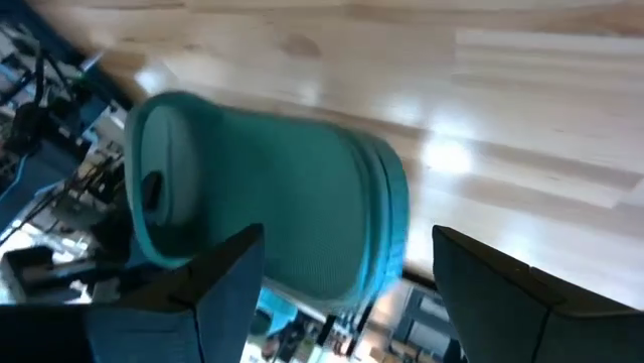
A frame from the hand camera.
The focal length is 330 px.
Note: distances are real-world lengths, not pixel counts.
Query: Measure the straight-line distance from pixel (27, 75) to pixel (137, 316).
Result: 0.559 m.
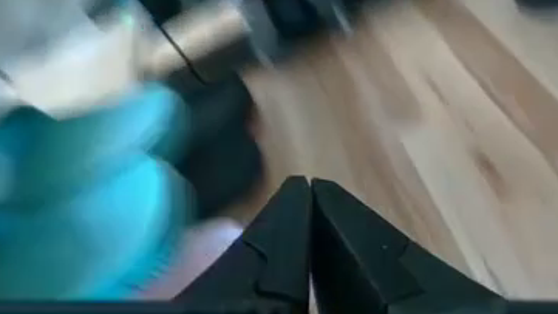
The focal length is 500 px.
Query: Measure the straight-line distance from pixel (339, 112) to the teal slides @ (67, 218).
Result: 0.308 m.
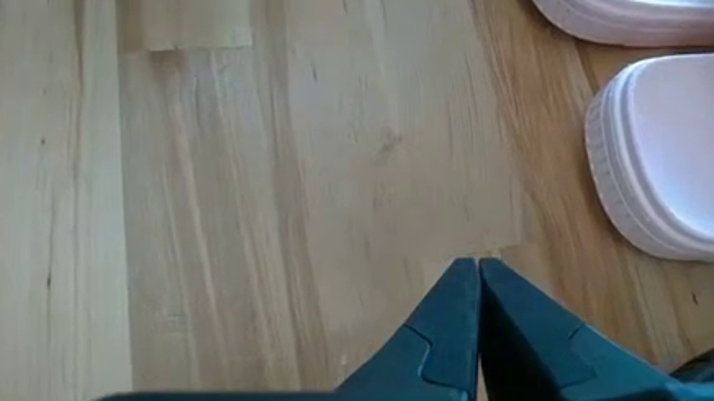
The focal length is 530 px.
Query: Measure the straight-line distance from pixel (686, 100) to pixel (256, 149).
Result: 0.156 m.
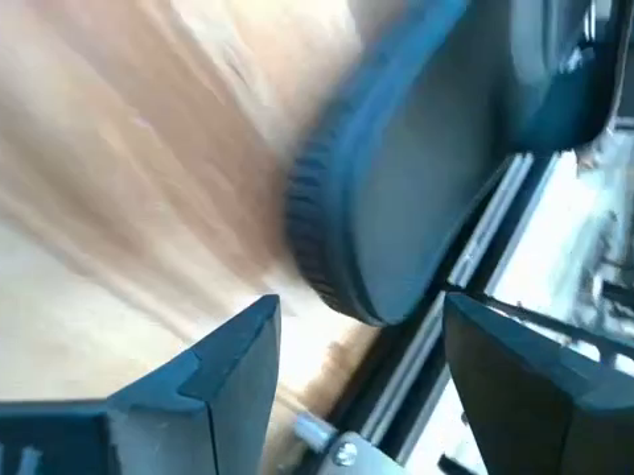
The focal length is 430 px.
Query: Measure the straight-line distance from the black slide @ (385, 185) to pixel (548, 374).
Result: 0.106 m.
